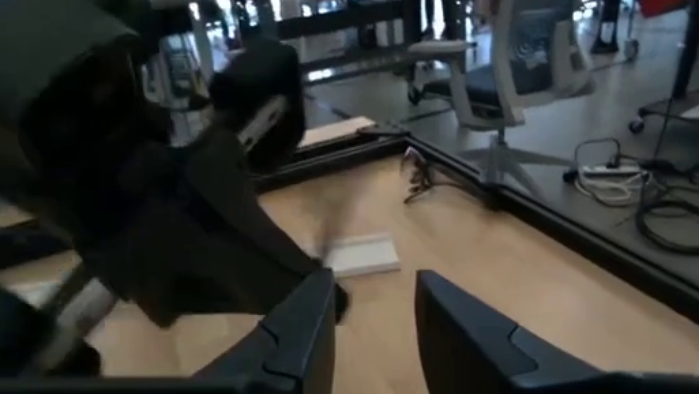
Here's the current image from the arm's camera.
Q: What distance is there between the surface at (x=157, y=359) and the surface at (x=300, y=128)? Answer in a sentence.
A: I get 0.219 metres.
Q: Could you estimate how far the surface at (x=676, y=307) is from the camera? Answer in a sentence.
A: I'd estimate 0.343 metres.
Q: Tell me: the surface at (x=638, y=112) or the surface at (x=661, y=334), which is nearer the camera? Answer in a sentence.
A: Pretty sure it's the surface at (x=661, y=334).
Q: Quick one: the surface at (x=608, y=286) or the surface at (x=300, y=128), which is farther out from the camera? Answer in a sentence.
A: It's the surface at (x=608, y=286).
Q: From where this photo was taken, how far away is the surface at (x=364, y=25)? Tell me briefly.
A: 3.187 metres, roughly.
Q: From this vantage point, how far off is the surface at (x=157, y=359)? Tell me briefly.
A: Looks like 0.332 metres.
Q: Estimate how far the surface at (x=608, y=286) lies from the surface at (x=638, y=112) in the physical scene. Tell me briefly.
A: About 2.812 metres apart.
